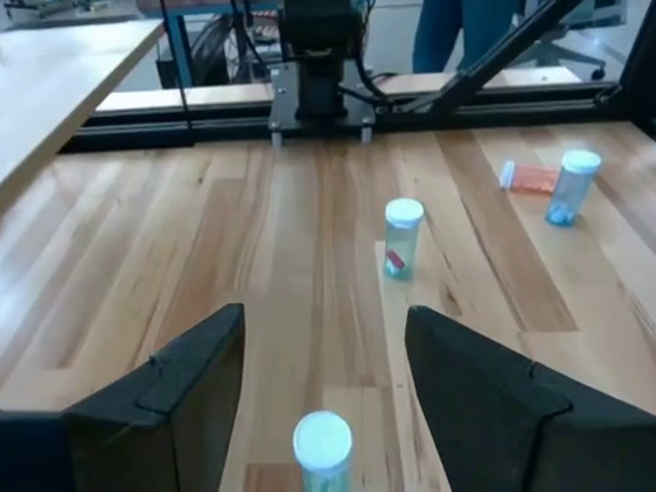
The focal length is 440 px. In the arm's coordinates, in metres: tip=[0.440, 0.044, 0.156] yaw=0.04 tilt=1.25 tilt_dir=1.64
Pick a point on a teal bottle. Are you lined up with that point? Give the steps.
Teal bottle: pixel (323, 446)
Going straight down, the gripper lands: below the picture
Gap right in the picture ≈ -0.008 m
Gap up in the picture ≈ 0.024 m
Picture right, in the arm's axes = (cos(yaw), sin(yaw)) = (cos(0.04), sin(0.04)) = (0.999, 0.040)
Picture up, in the arm's axes = (-sin(yaw), cos(yaw)) = (-0.040, 0.999)
Move = gap right · picture right + gap up · picture up = -0.008 · (0.999, 0.040) + 0.024 · (-0.040, 0.999) = (-0.009, 0.024) m
Goal = tip + move = (0.440, 0.044) + (-0.009, 0.024) = (0.431, 0.068) m
Distance to move = √((-0.009)² + 0.024²) = 0.026 m
Lined up (within 0.02 m)? 0.026 ≥ 0.02, so no
